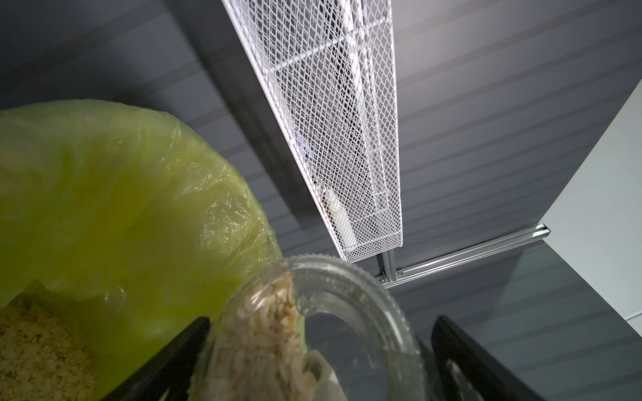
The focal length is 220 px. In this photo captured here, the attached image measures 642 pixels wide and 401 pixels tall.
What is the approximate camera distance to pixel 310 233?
534 millimetres

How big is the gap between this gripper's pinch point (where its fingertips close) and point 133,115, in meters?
0.141

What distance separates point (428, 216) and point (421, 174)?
0.501 ft

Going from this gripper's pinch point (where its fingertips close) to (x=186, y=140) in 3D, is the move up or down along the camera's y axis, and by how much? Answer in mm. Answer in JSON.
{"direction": "up", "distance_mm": 92}

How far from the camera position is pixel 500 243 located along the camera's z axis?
0.705 metres

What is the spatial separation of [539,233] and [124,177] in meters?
0.969

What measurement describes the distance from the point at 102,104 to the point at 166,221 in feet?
0.366

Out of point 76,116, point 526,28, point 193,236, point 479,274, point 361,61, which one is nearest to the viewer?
point 76,116

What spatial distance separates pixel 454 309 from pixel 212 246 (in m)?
0.706

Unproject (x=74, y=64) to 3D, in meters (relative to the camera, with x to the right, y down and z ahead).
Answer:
(-0.276, -0.142, 0.251)

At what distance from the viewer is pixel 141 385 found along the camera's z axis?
0.199 feet

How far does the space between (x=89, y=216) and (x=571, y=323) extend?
929mm

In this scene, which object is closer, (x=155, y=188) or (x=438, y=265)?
(x=155, y=188)

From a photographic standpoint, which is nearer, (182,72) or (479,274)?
(182,72)

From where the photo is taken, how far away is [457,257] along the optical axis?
0.719 meters

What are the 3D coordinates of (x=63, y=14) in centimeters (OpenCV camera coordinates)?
(-25.6, -17.3, 22.3)

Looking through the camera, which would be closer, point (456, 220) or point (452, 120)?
point (452, 120)

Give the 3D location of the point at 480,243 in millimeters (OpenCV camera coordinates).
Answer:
(508, 129, 714)

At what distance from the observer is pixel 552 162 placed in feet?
1.651

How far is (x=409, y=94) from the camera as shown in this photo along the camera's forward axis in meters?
0.340

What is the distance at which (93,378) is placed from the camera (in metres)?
0.231

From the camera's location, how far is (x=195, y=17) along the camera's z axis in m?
0.242

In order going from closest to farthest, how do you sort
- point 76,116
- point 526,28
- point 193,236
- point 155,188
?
point 76,116 → point 155,188 → point 193,236 → point 526,28

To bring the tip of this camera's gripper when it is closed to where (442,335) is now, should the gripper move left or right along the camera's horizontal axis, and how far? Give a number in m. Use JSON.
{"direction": "right", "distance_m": 0.047}

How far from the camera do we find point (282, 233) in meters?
0.514

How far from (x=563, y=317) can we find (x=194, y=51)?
94.1cm

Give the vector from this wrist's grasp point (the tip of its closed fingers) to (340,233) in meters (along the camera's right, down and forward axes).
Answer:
(0.033, 0.000, 0.270)
